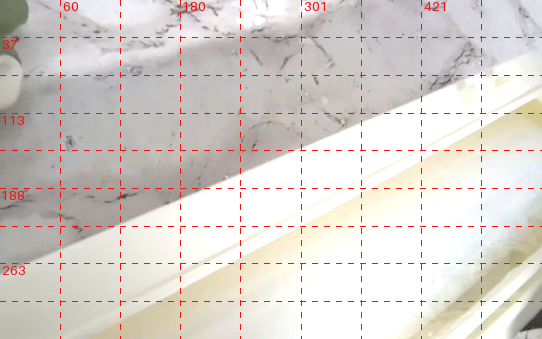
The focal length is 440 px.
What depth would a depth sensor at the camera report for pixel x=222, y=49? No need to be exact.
The camera is 24cm from pixel x=222, y=49.
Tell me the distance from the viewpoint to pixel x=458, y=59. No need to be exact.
It's about 34cm away.
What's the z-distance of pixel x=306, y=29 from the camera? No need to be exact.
The depth is 27cm.
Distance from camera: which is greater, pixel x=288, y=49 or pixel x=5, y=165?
Pixel x=288, y=49, I'd say.
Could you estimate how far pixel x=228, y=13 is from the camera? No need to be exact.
Depth: 25cm.
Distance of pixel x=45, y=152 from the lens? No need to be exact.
The depth is 18cm.
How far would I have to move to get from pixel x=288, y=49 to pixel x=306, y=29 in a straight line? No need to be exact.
2cm
